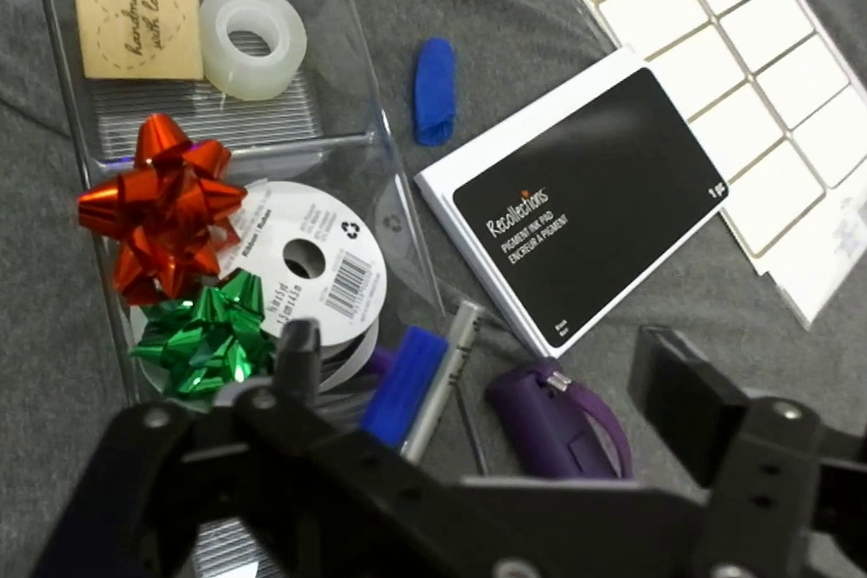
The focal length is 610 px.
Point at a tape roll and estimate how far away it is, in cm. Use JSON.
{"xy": [260, 78], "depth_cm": 29.5}
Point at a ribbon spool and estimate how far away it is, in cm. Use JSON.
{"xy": [345, 254], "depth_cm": 27.0}
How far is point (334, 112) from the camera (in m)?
0.32
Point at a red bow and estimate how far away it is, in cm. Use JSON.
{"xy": [169, 208], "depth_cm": 21.2}
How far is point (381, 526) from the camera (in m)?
0.08
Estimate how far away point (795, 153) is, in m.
0.45
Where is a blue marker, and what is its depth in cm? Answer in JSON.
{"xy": [404, 386], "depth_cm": 22.6}
